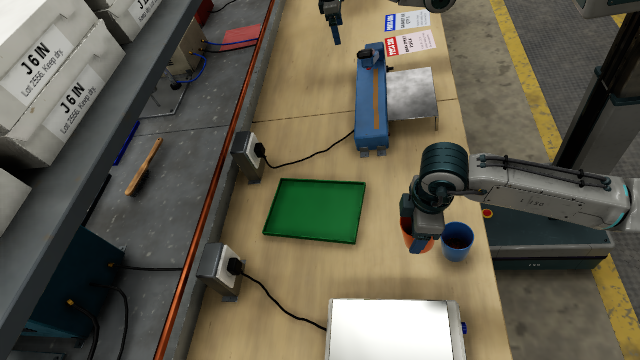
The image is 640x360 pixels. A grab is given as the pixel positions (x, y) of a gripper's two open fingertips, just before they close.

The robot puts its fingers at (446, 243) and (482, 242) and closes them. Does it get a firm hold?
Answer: No

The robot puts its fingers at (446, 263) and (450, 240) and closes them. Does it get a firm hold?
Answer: Yes

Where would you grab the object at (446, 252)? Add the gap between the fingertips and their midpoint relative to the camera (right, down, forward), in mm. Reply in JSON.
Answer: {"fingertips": [[436, 250], [474, 255]], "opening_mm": 85, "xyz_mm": [320, 172, 822]}

